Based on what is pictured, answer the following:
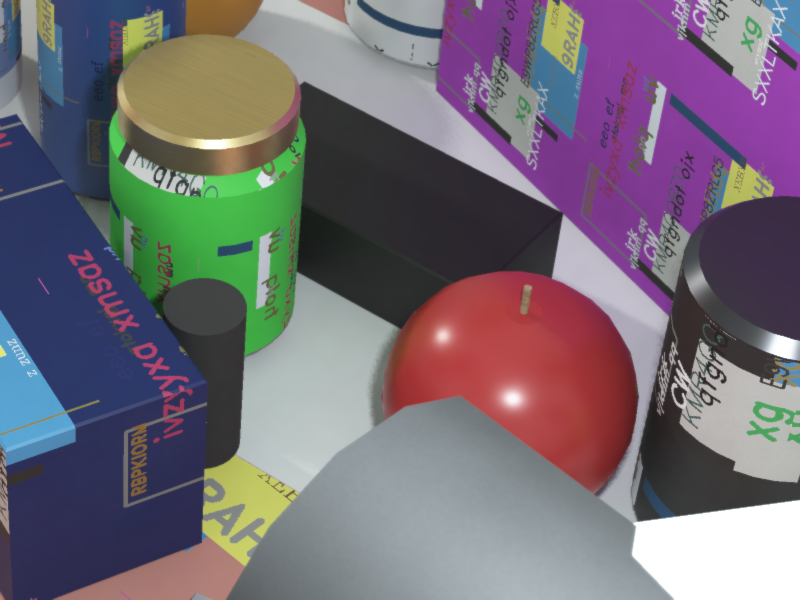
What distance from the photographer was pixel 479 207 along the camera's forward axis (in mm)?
806

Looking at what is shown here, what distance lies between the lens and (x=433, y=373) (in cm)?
70.1

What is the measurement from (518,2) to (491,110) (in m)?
0.056

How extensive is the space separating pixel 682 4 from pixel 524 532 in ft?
1.378

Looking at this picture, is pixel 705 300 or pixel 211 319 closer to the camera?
pixel 705 300

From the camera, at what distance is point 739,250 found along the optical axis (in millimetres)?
683

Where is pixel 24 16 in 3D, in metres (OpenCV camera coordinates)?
(-0.152, -0.115, 0.922)

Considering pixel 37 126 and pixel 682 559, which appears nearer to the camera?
pixel 682 559

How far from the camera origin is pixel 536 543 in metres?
0.360

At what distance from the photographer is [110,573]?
2.329 feet

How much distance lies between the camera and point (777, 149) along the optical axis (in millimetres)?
736

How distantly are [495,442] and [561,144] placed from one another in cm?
47.0

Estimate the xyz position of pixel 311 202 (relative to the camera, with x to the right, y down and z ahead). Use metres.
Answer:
(-0.031, -0.034, 0.800)

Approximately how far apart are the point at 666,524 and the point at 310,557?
5.9cm

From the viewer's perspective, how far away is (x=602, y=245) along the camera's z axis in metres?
0.842

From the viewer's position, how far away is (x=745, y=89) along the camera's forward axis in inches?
29.11

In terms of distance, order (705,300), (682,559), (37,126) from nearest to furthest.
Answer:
(682,559)
(705,300)
(37,126)
